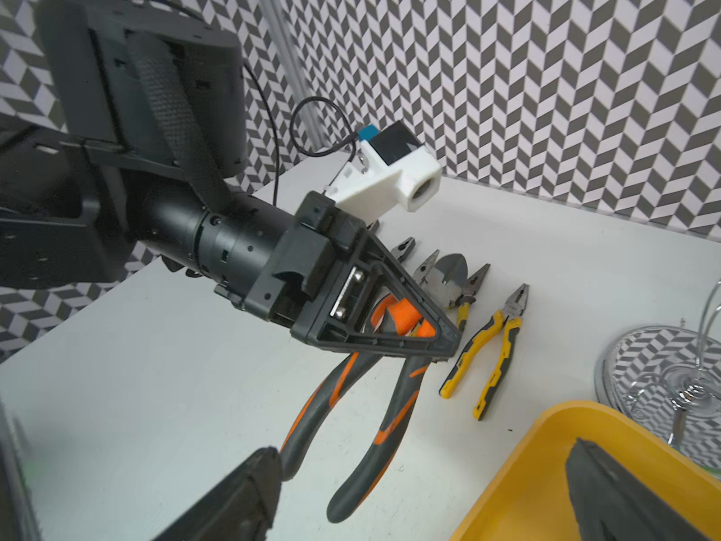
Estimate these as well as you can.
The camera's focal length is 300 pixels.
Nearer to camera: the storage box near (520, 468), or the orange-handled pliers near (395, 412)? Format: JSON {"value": "orange-handled pliers"}
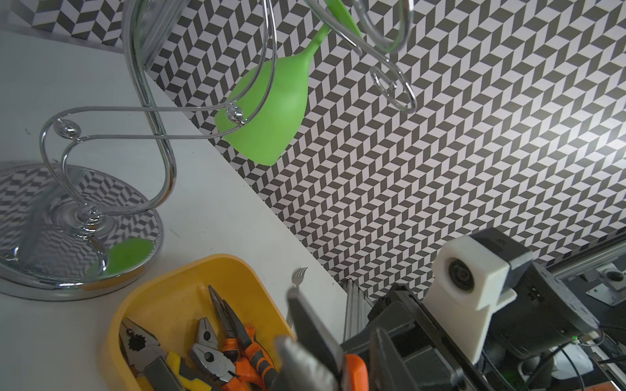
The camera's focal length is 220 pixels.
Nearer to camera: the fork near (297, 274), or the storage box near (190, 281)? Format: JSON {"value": "storage box"}
